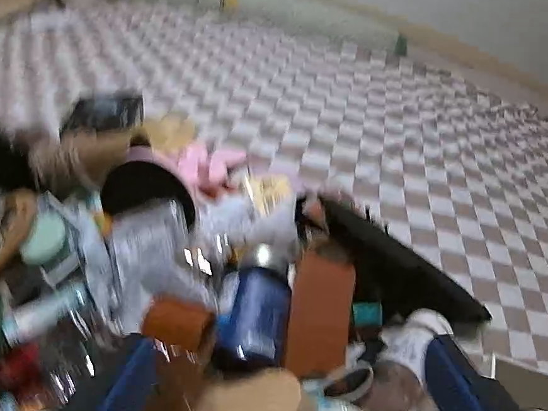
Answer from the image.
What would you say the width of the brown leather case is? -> Approx. 1.8 inches.
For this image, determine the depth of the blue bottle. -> Approx. 9.7 inches.
